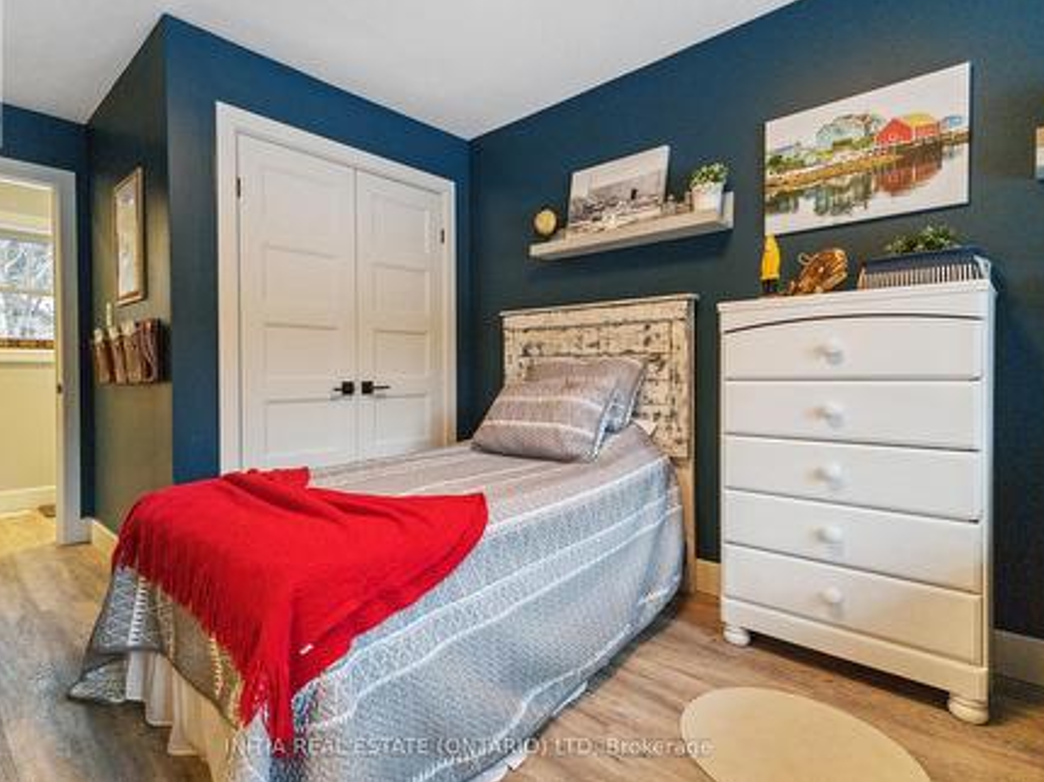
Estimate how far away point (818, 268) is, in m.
2.03
